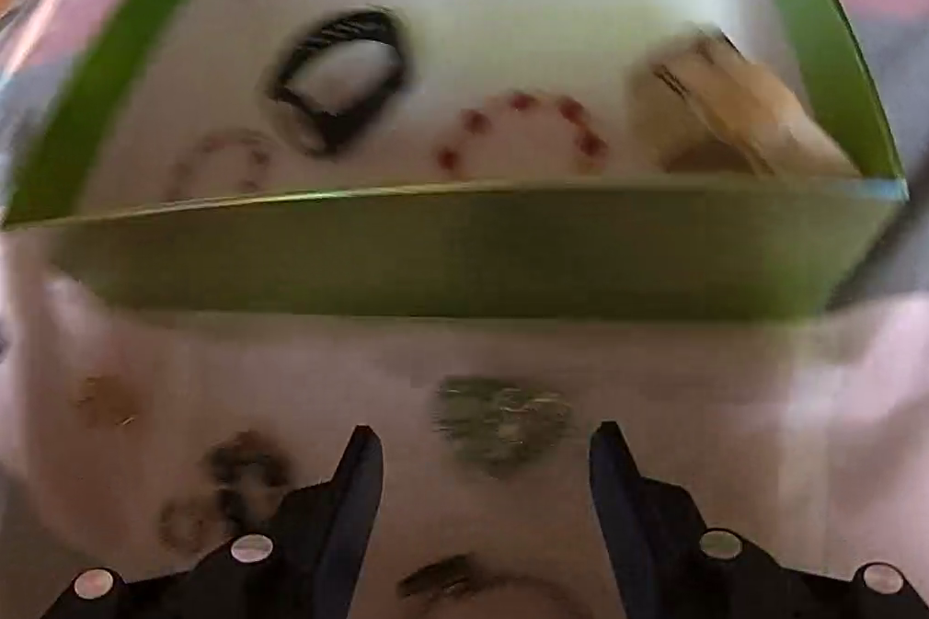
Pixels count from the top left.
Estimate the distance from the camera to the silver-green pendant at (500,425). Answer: The depth of the silver-green pendant at (500,425) is 158 millimeters.
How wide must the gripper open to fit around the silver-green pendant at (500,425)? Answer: The silver-green pendant at (500,425) has a width of 37 millimeters.
